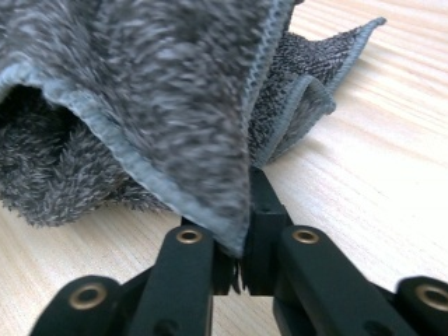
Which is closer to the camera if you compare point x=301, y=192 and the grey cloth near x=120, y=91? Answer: The grey cloth near x=120, y=91 is nearer the lens.
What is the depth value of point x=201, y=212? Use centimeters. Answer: Close to 7.6 cm.
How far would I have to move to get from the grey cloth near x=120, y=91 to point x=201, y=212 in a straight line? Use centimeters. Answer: Just about 3.6 cm.
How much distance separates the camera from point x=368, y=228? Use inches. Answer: 5.0 in, roughly.
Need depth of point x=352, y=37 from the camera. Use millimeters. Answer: About 153 mm from the camera.
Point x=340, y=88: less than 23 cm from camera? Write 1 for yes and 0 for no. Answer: 1
